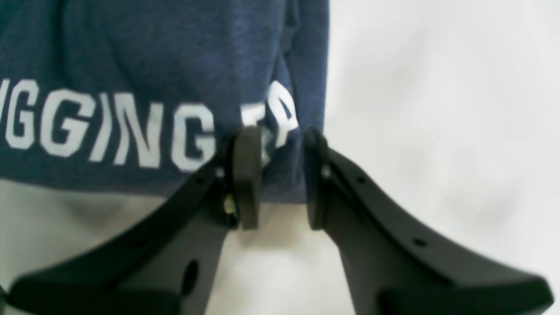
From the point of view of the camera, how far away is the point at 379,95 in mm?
142

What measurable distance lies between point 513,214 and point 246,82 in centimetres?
16.6

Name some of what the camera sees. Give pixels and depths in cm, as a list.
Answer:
- t-shirt (131, 52): 13.3 cm
- lettering (109, 127): 12.7 cm

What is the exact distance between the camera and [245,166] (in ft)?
0.284

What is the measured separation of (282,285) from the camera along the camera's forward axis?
0.140m

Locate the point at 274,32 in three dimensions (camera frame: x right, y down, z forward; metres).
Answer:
(-0.003, -0.064, 0.122)

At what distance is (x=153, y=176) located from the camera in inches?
4.92

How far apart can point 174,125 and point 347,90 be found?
10.0cm

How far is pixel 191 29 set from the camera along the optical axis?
0.134 m

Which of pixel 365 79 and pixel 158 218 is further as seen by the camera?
pixel 365 79

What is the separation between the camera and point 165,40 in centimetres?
13.4

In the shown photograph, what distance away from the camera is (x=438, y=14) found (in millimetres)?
140

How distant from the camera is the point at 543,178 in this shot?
5.25 inches

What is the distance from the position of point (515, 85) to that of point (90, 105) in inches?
9.34

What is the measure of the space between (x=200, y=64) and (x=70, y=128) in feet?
0.249

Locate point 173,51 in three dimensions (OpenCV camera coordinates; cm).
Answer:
(-5.9, -5.9, 13.3)

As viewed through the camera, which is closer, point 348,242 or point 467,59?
point 348,242
